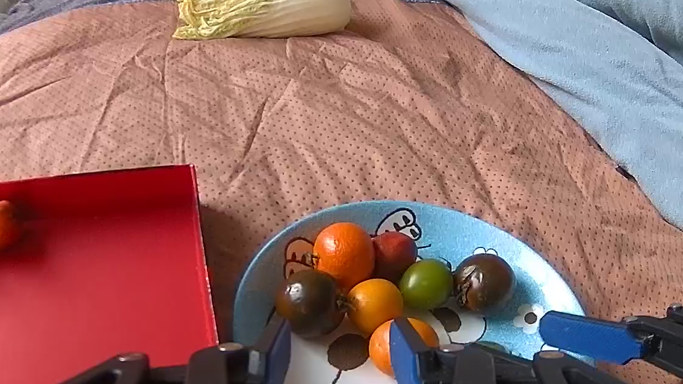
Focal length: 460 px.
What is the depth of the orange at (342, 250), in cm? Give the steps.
True span ≈ 3.8 cm
Opposite edges: (319, 232), (371, 273)
Span in pixels = √((371 - 319)² + (273 - 232)²) = 66 px
Distance from the camera = focal length × true span / span in pixels = 460 × 3.8 / 66 = 26.5 cm
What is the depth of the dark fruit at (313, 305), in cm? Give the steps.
True span ≈ 3.6 cm
Opposite edges: (289, 276), (333, 329)
Span in pixels = √((333 - 289)² + (329 - 276)²) = 69 px
Distance from the camera = focal length × true span / span in pixels = 460 × 3.6 / 69 = 24.0 cm
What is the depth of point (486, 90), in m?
0.484
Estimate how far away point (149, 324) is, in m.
0.231
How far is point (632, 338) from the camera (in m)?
0.159
